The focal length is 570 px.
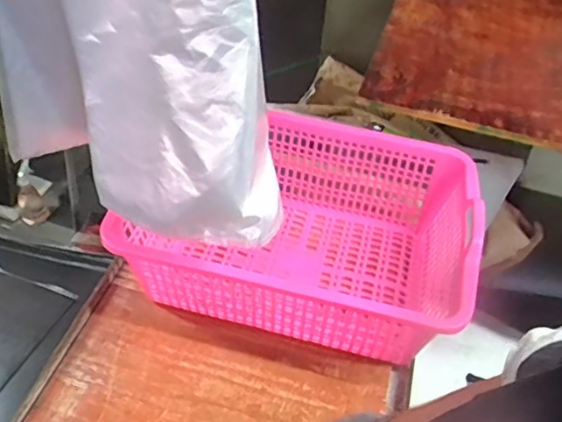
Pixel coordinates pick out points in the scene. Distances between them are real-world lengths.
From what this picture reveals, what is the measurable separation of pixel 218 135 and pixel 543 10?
937 mm

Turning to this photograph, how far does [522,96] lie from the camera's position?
968mm

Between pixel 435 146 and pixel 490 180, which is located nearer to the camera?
pixel 435 146

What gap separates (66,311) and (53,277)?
12.8 cm

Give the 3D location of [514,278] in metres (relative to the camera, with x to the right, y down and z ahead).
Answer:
(0.662, 0.193, 1.606)

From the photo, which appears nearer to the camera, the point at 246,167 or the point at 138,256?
the point at 246,167

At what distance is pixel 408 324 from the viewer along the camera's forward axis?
0.712 metres

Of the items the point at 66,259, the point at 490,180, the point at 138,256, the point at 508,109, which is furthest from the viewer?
the point at 66,259

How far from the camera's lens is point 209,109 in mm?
484

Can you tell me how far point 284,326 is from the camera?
829mm

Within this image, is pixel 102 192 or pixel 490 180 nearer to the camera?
pixel 102 192

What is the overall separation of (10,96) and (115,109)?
108 mm

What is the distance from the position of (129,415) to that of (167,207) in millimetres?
367

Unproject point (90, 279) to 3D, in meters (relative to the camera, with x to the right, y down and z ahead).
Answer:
(-0.478, 0.173, 1.421)

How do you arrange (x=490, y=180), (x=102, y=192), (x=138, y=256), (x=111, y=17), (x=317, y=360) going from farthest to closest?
(x=490, y=180) > (x=317, y=360) > (x=138, y=256) > (x=102, y=192) > (x=111, y=17)

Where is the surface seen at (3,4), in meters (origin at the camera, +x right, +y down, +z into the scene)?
(-0.240, -0.178, 0.489)

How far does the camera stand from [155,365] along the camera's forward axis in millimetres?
810

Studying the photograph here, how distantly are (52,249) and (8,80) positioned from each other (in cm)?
105.1

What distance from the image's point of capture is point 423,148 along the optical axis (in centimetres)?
92.5

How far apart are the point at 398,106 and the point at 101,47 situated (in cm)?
54.8

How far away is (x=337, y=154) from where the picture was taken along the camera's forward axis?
0.988m

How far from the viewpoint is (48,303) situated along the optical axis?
4.457ft

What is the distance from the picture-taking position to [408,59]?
1.068 m
